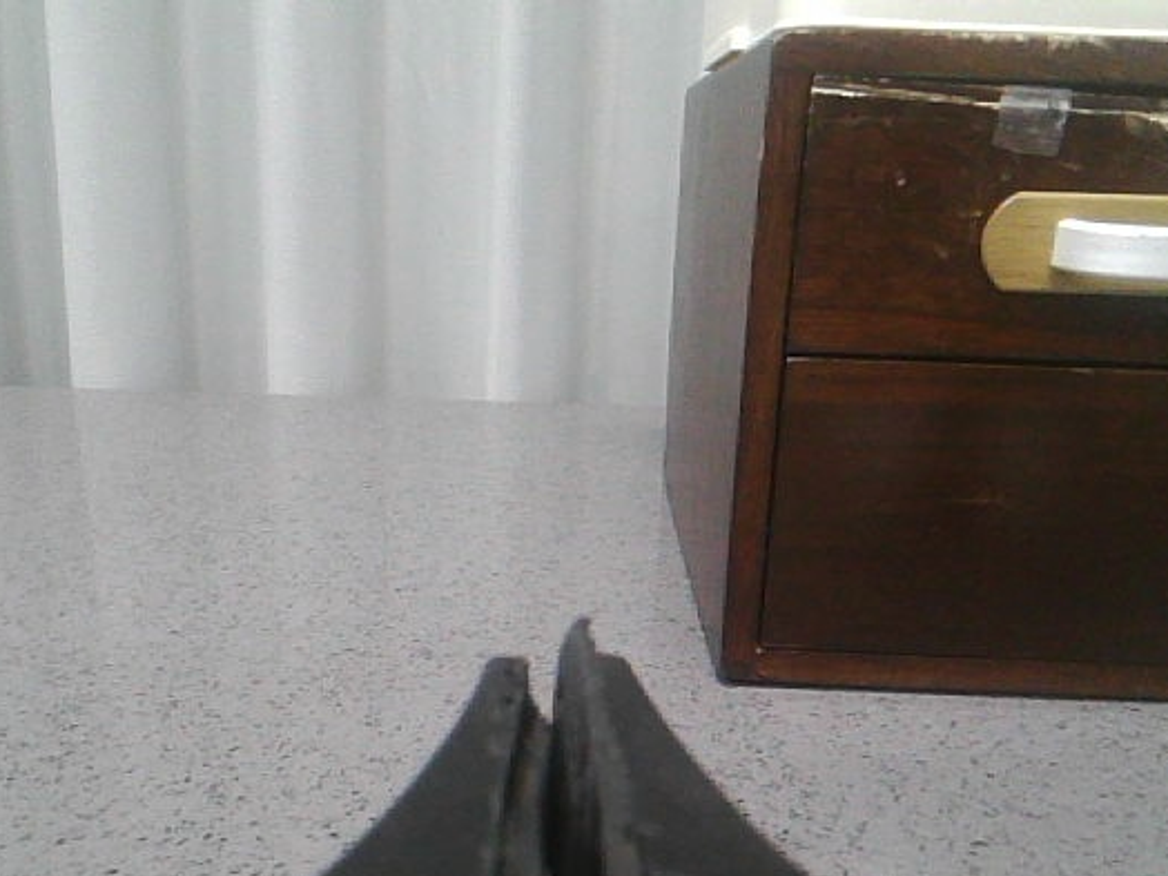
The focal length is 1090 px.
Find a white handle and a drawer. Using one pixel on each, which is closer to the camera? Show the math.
White handle: at (1111, 250), depth ≈ 30.5 cm
Drawer: at (972, 511), depth ≈ 35.4 cm
Depths: 30.5 < 35.4
Closer: white handle
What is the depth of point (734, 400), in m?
0.361
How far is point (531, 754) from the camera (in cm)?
10.9
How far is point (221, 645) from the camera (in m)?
0.399
